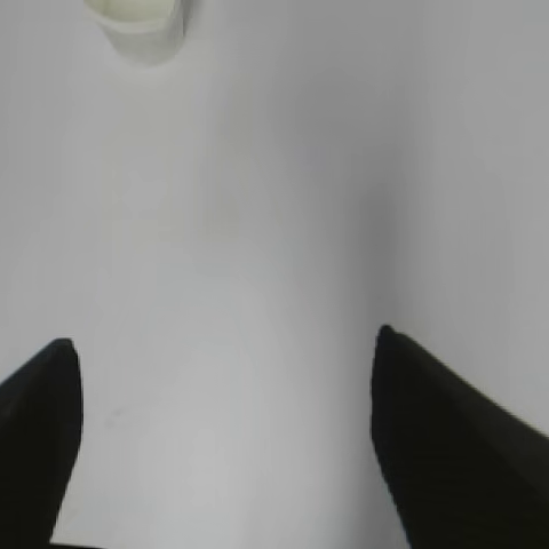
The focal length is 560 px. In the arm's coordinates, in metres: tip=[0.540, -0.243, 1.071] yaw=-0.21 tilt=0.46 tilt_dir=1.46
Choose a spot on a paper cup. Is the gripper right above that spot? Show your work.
Paper cup: at (138, 30)
Going straight down, the gripper lands at: (239, 302)
Gap right in the picture ~ -0.063 m
Gap up in the picture ~ 0.179 m
Picture right, in the arm's axes = (cos(yaw), sin(yaw)) = (cos(-0.21), sin(-0.21)) = (0.978, -0.208)
Picture up, in the arm's axes = (-sin(yaw), cos(yaw)) = (0.208, 0.978)
Move = gap right * picture right + gap up * picture up = -0.063 * (0.978, -0.208) + 0.179 * (0.208, 0.978) = (-0.024, 0.188) m
New position = tip + move = (0.540, -0.243) + (-0.024, 0.188) = (0.516, -0.055) m
Length of the move = sqrt((-0.024)**2 + 0.188**2) = 0.190 m
Lined up (within 0.02 m)? 0.190 >= 0.02, so no
